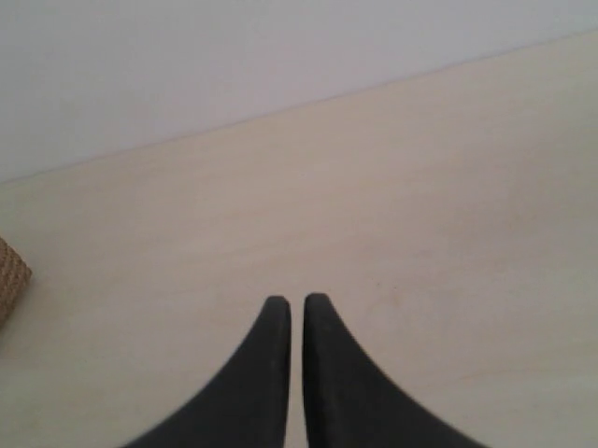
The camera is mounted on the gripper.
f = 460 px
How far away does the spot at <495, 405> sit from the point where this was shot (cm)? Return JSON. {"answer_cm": 26.4}
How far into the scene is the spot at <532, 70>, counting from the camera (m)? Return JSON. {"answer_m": 0.562}
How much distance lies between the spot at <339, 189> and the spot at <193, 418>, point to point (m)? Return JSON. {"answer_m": 0.419}
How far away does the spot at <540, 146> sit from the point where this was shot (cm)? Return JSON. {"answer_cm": 43.9}
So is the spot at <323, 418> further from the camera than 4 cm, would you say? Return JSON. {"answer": true}
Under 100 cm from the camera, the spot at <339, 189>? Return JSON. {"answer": true}
